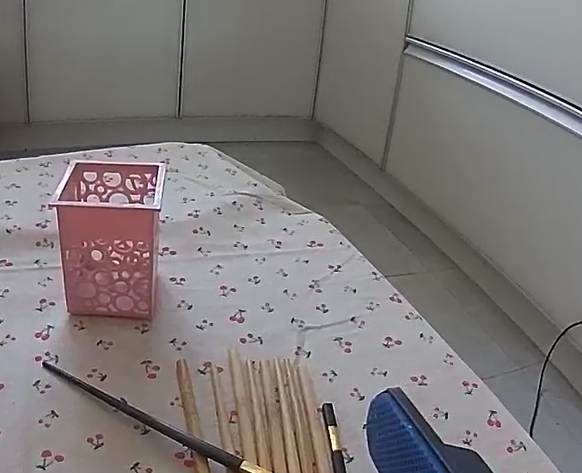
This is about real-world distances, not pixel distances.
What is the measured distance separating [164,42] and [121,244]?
1.07 m

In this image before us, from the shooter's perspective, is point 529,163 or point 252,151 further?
point 252,151

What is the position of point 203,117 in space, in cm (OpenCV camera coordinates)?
(-23.6, -33.2, 143.8)

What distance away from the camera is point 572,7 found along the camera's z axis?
70.0 cm

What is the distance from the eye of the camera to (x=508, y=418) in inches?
14.35

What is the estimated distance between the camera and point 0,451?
0.26 m

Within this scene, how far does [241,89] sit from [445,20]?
2.112 ft

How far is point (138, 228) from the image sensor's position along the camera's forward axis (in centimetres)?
35.8

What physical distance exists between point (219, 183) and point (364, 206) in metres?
0.72

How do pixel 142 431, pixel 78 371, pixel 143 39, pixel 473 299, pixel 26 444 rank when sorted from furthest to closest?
pixel 143 39 > pixel 473 299 > pixel 78 371 > pixel 142 431 > pixel 26 444

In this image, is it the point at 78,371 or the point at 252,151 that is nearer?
the point at 78,371

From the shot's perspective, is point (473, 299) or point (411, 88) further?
point (411, 88)

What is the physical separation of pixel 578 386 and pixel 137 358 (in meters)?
0.76

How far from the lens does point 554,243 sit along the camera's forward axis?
0.81 metres

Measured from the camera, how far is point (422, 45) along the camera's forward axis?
1067 mm

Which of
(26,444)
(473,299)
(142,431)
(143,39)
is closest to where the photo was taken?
(26,444)

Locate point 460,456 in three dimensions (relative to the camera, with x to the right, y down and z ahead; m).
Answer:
(0.033, 0.039, 0.089)

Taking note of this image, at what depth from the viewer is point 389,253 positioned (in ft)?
3.64

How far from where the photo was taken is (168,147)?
2.296 feet

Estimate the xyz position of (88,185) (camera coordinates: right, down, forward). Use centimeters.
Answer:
(-16.1, -4.2, 40.1)

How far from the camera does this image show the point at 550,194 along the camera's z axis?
813mm

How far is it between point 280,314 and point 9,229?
0.27 m

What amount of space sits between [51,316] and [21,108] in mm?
1041
